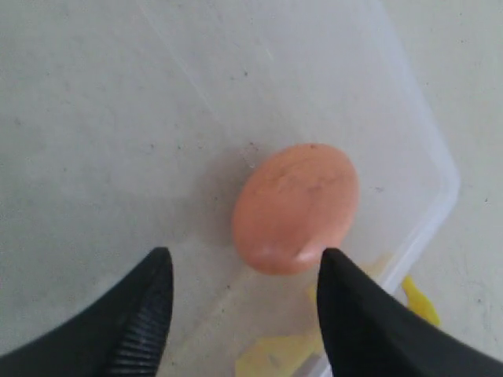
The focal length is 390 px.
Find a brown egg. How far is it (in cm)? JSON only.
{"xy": [295, 207], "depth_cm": 13.7}
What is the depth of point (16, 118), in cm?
12.9
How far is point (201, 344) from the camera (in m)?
0.17
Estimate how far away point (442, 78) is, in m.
0.25
